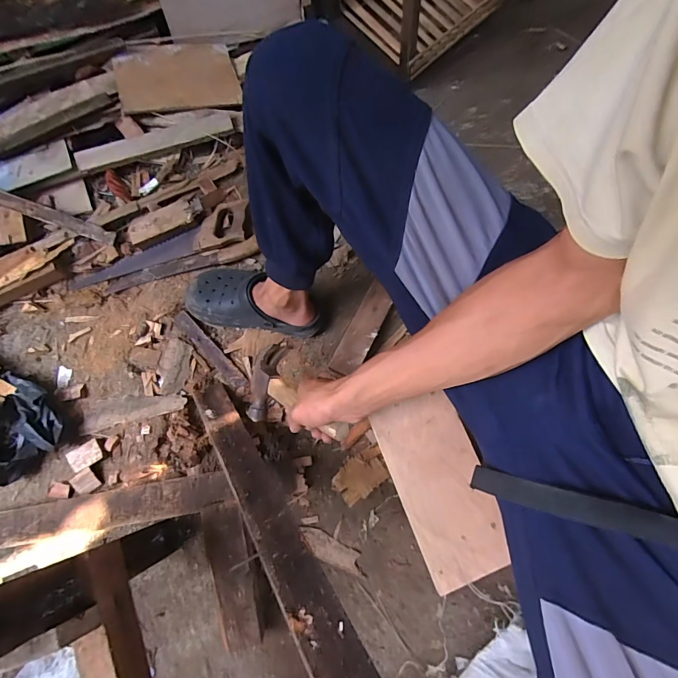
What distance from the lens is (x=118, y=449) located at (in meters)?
0.736

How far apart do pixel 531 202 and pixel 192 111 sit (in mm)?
784

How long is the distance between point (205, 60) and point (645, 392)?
104.3cm

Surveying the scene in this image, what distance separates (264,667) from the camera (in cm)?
65.9

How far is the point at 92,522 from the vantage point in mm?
667

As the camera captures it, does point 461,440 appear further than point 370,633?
No

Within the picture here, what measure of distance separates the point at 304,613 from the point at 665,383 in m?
0.408

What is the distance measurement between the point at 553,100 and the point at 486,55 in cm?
99.2

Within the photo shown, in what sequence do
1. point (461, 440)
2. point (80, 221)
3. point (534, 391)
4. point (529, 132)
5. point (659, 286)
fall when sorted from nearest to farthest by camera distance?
point (659, 286) < point (529, 132) < point (534, 391) < point (461, 440) < point (80, 221)

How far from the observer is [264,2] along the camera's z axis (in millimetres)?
989

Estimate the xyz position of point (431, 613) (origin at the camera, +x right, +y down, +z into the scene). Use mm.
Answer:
(159, 471, 674)

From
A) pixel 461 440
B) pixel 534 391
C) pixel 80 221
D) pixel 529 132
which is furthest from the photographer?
pixel 80 221

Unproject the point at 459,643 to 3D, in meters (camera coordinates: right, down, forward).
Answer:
(0.202, 0.513, 0.661)

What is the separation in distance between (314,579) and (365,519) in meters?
0.281

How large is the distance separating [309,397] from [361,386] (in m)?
0.069

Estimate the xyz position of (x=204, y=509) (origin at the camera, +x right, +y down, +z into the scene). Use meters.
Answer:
(-0.220, 0.279, 0.644)

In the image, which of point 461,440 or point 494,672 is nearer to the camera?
point 461,440

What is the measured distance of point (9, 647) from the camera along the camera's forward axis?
1.104 feet

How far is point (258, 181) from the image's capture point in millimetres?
457

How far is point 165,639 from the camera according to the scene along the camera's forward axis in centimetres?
66.0

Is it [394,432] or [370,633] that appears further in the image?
[370,633]

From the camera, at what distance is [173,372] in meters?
0.782

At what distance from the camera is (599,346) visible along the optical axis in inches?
13.57
